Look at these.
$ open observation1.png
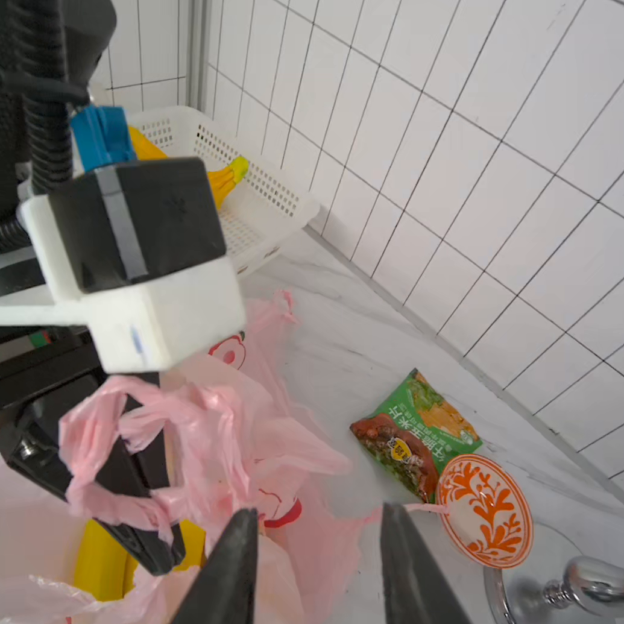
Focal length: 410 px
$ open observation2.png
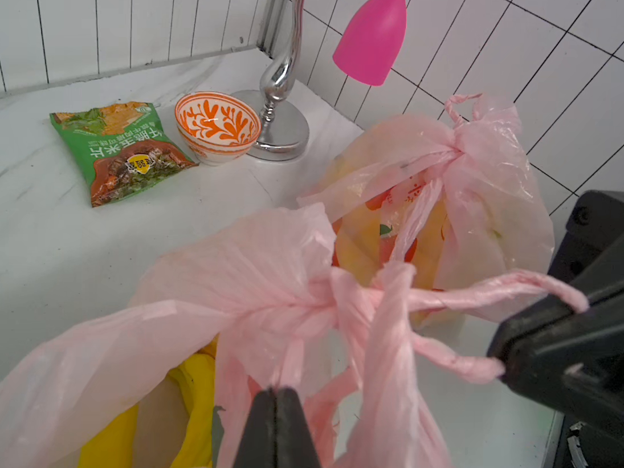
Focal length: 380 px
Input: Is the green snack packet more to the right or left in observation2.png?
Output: left
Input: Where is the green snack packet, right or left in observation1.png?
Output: right
